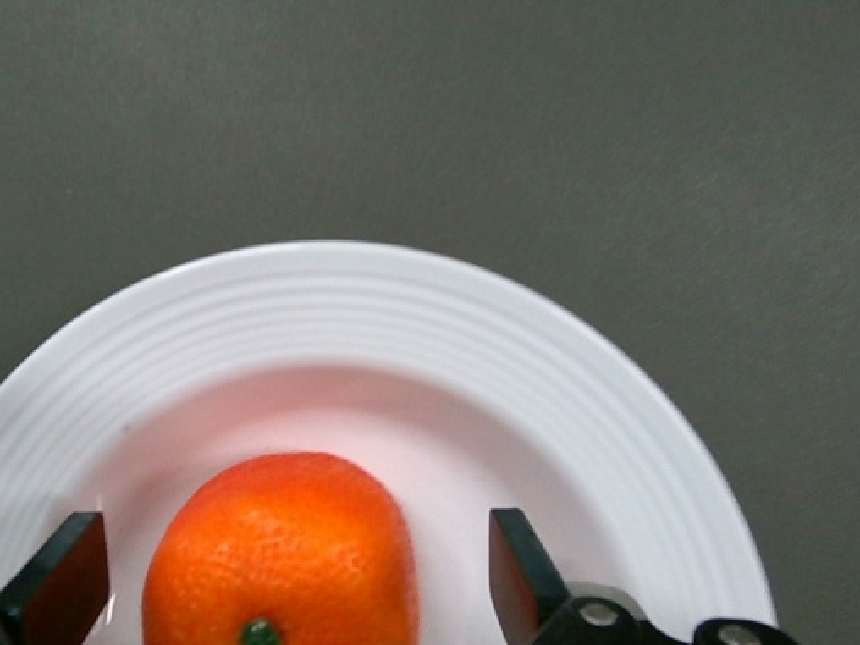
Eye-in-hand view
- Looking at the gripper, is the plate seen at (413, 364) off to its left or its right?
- right
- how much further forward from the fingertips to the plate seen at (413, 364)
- approx. 8 millimetres
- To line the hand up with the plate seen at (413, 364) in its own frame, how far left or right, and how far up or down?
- 29 millimetres to the right and 47 millimetres up
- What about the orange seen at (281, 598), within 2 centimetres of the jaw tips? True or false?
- false
